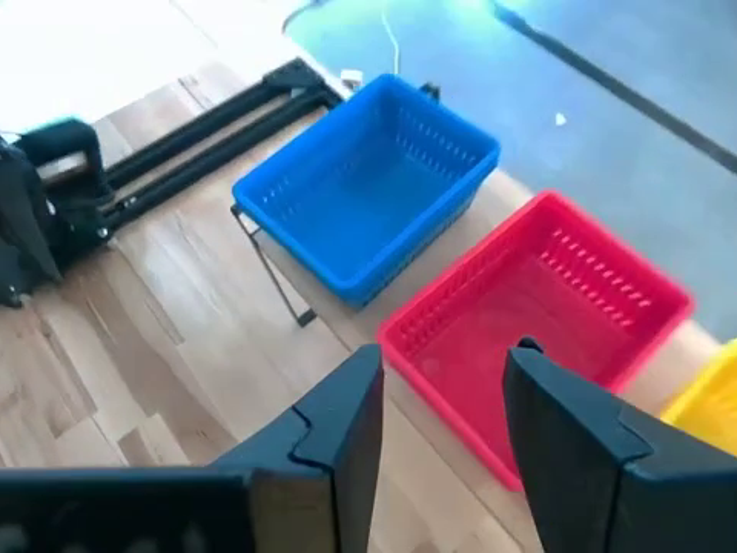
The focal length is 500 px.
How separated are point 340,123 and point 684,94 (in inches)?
74.60

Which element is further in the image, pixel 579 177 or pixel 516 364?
pixel 579 177

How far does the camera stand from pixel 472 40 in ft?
6.518

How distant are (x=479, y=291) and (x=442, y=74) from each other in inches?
64.52

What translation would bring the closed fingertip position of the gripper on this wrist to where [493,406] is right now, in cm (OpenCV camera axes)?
(9.7, 9.9, 34.0)

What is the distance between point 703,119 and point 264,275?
185.6cm

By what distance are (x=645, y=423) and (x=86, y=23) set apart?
91.4 cm

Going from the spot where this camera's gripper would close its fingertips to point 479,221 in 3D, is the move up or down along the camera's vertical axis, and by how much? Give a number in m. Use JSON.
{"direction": "up", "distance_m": 0.080}

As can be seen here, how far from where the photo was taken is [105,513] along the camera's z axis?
1.43 inches

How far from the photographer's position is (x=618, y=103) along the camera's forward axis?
69.91 inches

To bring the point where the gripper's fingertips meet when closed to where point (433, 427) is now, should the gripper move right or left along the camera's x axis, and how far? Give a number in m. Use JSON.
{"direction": "right", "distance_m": 0.043}

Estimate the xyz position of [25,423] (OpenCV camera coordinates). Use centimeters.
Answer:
(-32.2, 13.8, 48.5)

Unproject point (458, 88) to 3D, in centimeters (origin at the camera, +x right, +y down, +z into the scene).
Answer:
(34.0, -70.7, 186.1)

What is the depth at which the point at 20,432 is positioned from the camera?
0.482 meters

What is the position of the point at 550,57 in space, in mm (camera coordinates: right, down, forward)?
(714, -857, 1910)

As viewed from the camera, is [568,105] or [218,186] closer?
[218,186]

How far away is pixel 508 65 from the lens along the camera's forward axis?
1.906 m

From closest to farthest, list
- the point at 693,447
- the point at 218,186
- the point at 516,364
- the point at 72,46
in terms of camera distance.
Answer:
1. the point at 693,447
2. the point at 516,364
3. the point at 218,186
4. the point at 72,46

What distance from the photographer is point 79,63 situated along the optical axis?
715 mm

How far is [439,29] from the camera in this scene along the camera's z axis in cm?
202.9

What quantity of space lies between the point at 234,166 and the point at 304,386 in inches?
11.47

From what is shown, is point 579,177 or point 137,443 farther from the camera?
point 579,177

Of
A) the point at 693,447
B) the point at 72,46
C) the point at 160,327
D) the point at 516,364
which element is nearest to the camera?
the point at 693,447

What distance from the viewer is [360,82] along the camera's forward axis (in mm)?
659

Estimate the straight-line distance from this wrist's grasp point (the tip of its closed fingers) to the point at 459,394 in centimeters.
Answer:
36.4

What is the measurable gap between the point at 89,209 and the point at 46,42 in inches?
14.27

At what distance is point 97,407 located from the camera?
0.488 meters
